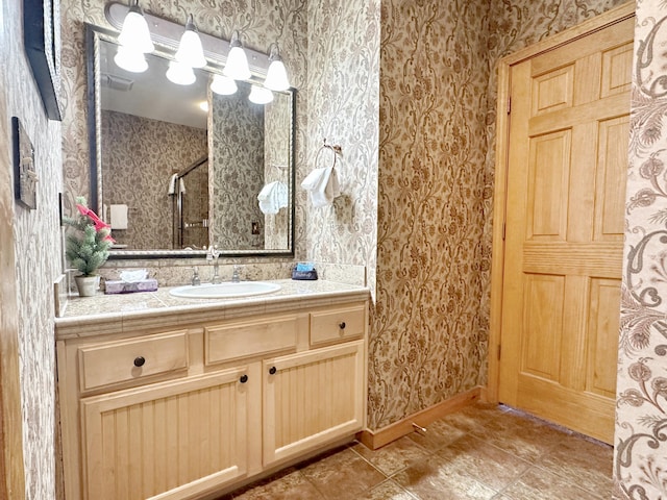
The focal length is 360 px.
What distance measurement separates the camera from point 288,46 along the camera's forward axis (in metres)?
2.16

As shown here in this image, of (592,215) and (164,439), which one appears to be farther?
(592,215)

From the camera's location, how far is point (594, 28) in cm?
181

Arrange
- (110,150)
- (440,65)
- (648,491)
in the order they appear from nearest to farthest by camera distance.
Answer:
(648,491) → (110,150) → (440,65)

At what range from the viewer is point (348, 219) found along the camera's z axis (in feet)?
6.40

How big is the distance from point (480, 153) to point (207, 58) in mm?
1712

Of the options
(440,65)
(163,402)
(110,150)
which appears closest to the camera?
(163,402)

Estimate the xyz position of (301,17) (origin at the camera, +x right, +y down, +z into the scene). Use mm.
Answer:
(-196, -1439, 2197)

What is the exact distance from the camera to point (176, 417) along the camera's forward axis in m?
1.29

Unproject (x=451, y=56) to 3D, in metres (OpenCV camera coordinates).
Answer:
(0.69, -1.13, 2.09)

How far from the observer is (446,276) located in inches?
84.7

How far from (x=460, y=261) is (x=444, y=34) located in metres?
1.33

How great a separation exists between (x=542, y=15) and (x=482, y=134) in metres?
0.70

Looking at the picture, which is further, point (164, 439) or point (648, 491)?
point (164, 439)

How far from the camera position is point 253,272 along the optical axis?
6.76 feet

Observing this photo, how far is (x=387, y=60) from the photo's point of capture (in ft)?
5.86

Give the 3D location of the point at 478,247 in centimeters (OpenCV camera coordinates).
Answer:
(95, -2, 233)

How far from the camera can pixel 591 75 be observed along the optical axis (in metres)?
1.85

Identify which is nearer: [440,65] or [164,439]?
[164,439]

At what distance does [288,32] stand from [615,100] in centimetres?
181

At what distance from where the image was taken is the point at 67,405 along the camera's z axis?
1092mm

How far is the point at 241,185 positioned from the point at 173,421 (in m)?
1.25

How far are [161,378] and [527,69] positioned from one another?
248cm
